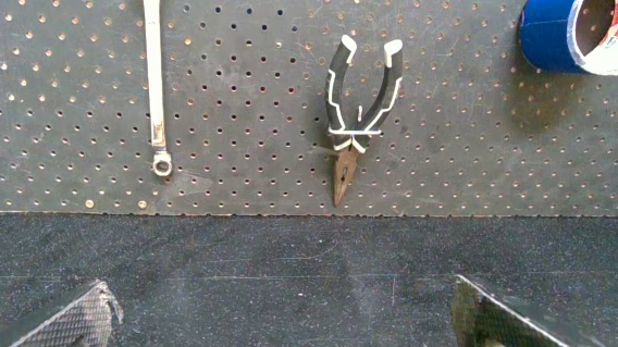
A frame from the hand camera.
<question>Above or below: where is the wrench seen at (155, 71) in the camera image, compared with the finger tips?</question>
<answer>In the camera image, the wrench seen at (155, 71) is above the finger tips.</answer>
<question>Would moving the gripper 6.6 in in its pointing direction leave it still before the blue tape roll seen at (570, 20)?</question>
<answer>yes</answer>
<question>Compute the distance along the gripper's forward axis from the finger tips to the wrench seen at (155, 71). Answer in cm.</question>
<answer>About 22.3 cm, forward only.</answer>
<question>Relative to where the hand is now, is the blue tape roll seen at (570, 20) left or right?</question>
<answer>Right, that's it.</answer>
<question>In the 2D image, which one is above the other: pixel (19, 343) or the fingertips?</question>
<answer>The fingertips appear above pixel (19, 343) in the 2D image.</answer>
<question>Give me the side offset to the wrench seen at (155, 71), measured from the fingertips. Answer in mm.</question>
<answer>Looks like 113 mm to the left.</answer>
